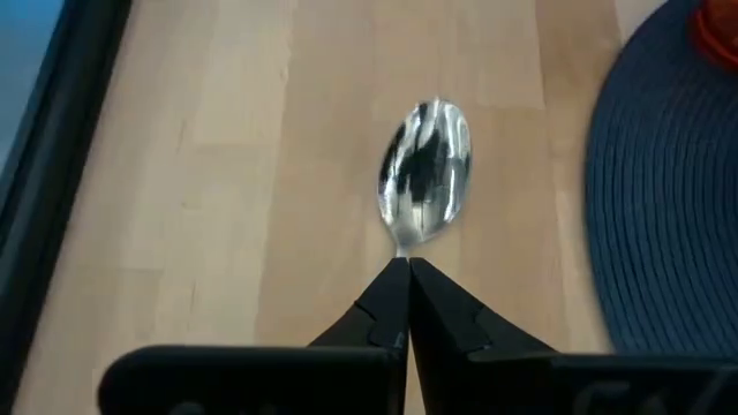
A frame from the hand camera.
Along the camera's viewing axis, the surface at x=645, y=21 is 22.2 cm out.
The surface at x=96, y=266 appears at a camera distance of 17.9 cm.
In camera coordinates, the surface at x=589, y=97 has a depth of 20.7 cm.
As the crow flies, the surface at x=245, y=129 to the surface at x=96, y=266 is 9.9 cm.
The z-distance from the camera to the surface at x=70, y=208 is 18.7 cm.
